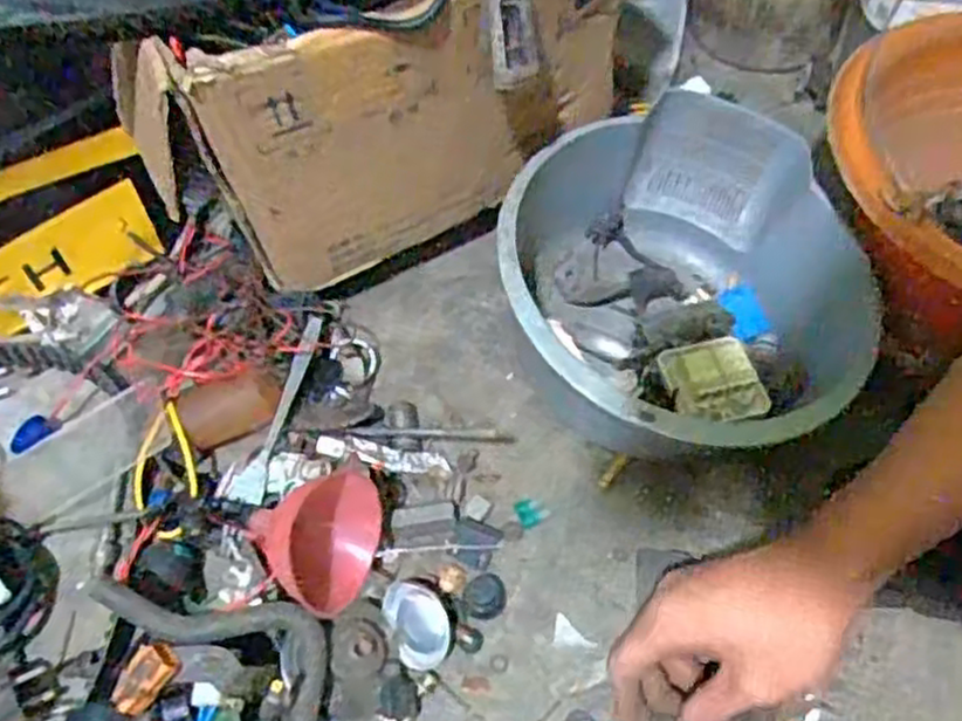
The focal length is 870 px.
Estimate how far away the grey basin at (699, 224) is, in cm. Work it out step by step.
Edge pixels: (498, 272), (872, 272)
Actual size ≈ 24.8 cm
Size in the image = 872 - 498 = 374 px
Distance from the camera = focal length · actual size / size in the image = 870 · 24.8 / 374 = 57.7 cm
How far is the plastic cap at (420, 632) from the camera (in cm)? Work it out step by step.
Edge pixels: (400, 580), (434, 669)
Actual size ≈ 5.7 cm
Size in the image = √((434 - 400)² + (669 - 580)²) = 95 px
Distance from the camera = focal length · actual size / size in the image = 870 · 5.7 / 95 = 52.2 cm
